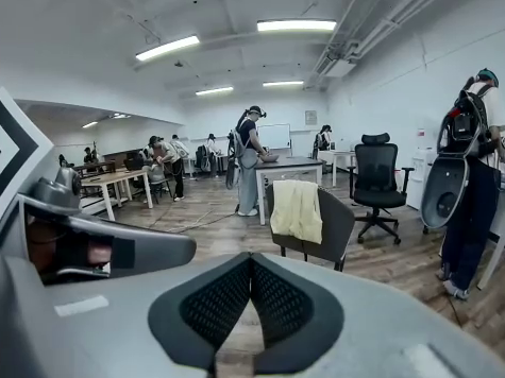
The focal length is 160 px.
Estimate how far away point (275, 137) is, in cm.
551.8
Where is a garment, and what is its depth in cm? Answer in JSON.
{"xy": [295, 217], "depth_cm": 60.2}
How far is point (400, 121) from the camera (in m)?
2.134
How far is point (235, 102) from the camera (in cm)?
542.5
